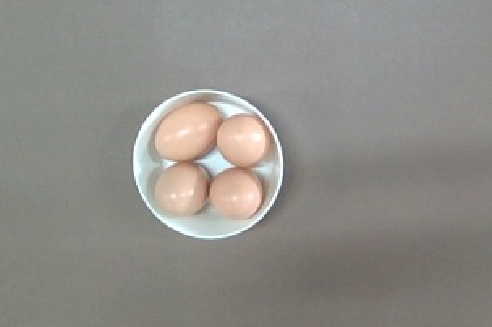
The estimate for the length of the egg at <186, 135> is two inches.
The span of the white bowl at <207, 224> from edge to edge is five inches.
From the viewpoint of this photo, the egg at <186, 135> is nineteen inches away.
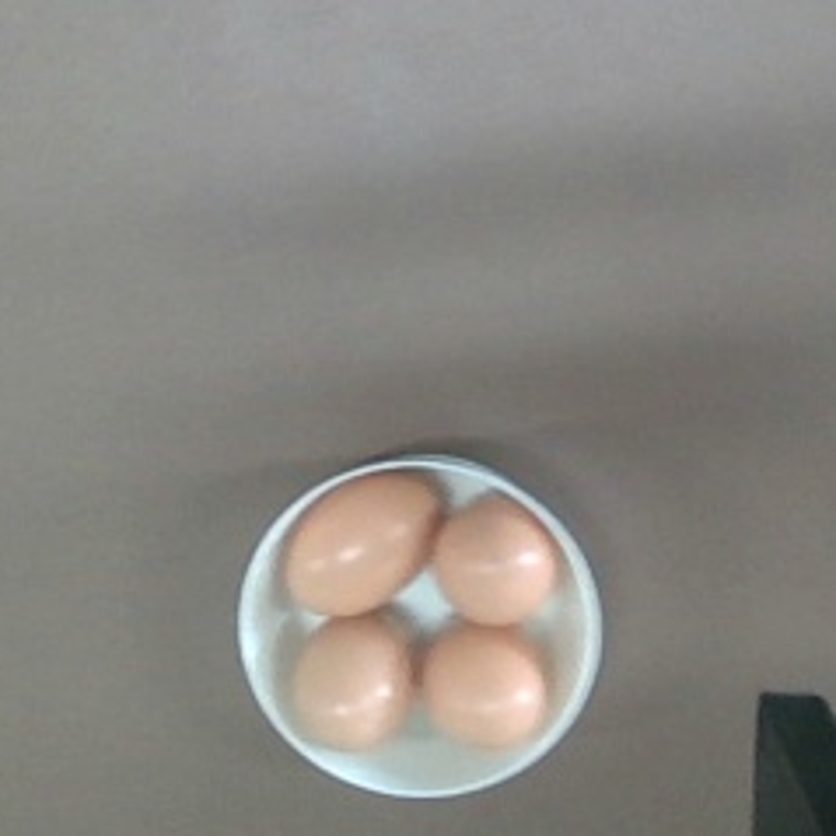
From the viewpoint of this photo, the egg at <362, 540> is eighteen inches away.
